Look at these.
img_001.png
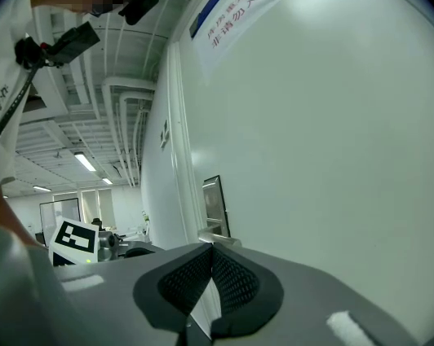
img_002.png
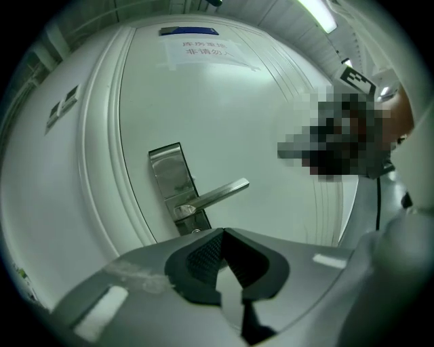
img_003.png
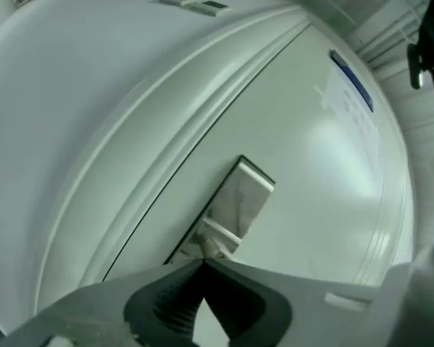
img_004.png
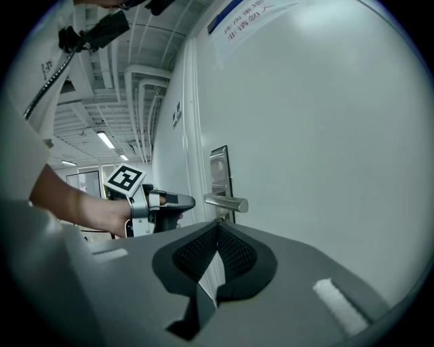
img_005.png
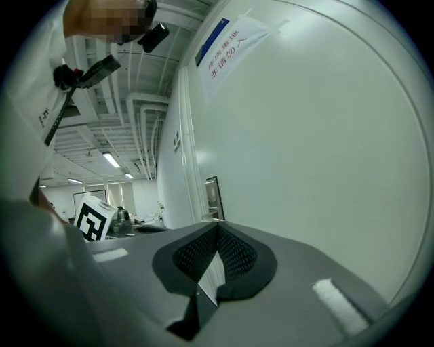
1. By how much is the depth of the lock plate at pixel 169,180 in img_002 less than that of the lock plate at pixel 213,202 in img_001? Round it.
10 cm
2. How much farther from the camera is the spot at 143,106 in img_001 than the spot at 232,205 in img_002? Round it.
91 cm
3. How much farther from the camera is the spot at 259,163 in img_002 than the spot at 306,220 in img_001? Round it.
13 cm
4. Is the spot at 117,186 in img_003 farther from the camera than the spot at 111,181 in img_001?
no
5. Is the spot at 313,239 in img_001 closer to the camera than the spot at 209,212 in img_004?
yes
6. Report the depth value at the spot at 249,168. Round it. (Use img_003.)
19 cm
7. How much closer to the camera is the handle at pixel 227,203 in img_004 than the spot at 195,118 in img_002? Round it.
4 cm
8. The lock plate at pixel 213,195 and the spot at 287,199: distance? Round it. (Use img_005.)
23 cm
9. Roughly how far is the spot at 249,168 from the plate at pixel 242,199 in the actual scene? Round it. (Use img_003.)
4 cm
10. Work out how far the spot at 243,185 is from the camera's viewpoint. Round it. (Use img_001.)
22 cm
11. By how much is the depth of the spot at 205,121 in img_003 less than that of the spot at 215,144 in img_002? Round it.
5 cm
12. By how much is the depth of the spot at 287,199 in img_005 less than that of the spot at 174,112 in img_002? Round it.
5 cm
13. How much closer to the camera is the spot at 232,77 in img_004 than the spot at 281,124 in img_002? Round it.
9 cm
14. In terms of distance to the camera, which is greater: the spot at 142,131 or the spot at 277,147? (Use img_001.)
the spot at 142,131
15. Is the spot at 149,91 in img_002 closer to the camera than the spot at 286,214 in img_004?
no
